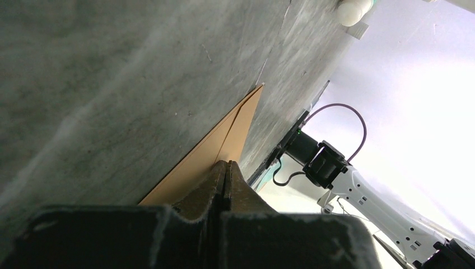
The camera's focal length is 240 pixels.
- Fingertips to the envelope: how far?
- 0.040 m
